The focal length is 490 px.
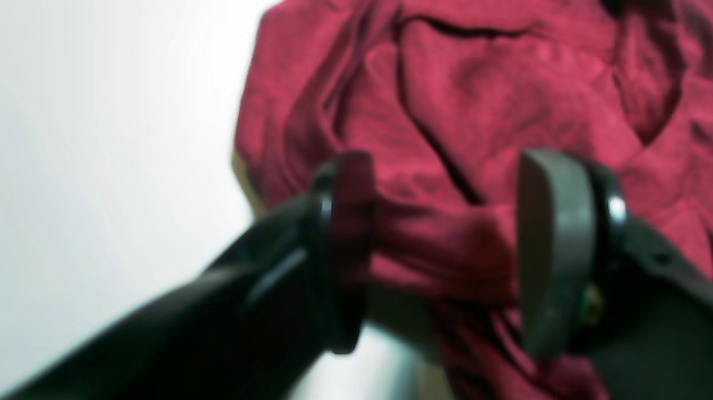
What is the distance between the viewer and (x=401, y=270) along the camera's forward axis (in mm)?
138

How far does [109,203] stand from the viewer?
16.2cm

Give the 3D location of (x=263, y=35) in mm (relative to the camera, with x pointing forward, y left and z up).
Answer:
(175, 30, 56)

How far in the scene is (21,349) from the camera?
14.9 centimetres

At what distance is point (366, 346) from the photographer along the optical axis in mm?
148

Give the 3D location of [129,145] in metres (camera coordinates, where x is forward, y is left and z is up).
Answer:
(0.169, 0.069, 0.017)

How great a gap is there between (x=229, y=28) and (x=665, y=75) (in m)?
0.171

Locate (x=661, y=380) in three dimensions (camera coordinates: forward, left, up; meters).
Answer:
(0.069, -0.048, -0.029)

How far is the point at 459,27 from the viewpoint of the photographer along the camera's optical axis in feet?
0.589

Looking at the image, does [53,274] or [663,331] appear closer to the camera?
[663,331]

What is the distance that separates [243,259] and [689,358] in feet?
0.236

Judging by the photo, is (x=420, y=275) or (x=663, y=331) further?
(x=420, y=275)

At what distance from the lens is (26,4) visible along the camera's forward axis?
0.185m

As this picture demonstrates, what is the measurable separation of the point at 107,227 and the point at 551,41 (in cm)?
16.9

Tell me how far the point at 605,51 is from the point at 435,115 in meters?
0.094

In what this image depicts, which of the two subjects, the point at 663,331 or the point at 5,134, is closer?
the point at 663,331

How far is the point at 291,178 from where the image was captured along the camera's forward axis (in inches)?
6.02

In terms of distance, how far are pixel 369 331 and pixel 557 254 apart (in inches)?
3.15

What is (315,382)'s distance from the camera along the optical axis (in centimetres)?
14.5

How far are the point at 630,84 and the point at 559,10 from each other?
0.043 metres

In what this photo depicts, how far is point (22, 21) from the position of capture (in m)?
0.183
